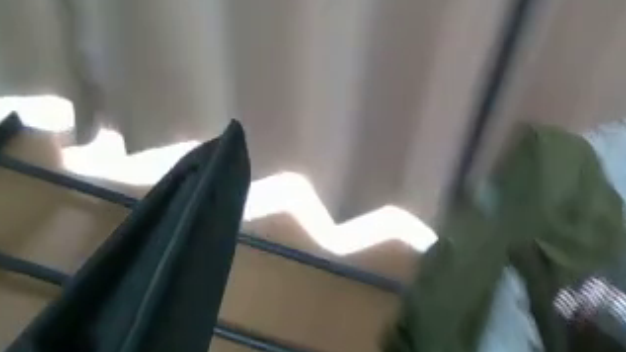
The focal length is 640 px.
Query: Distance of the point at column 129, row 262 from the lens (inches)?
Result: 5.9
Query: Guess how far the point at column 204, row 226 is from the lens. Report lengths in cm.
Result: 16.9
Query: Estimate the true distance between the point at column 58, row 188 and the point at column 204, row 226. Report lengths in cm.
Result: 94.5
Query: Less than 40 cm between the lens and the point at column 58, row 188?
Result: no
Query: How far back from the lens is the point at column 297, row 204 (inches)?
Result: 41.3
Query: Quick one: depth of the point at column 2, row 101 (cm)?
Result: 109.0
